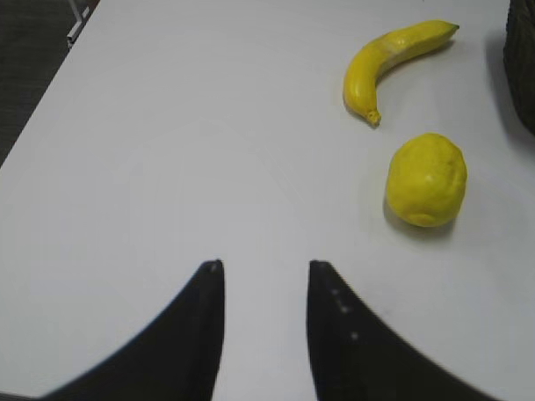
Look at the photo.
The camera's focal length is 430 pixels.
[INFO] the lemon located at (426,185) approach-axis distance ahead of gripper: 22.8 centimetres
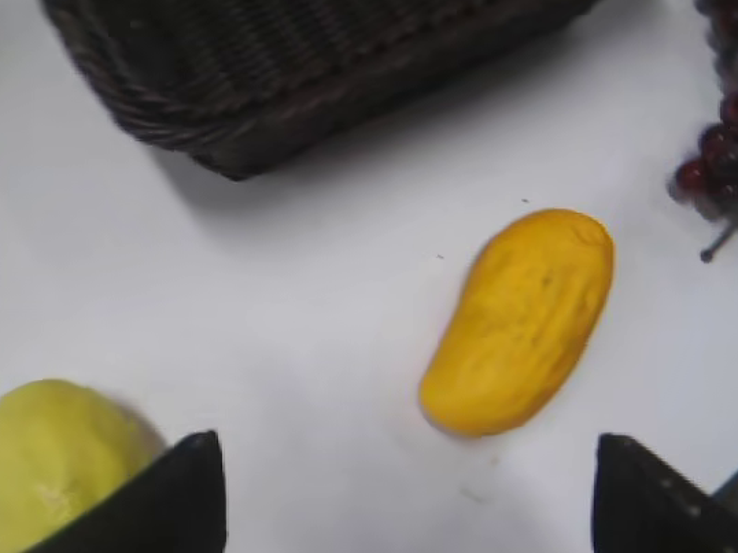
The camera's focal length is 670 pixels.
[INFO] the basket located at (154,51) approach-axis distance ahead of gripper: 26.9 centimetres
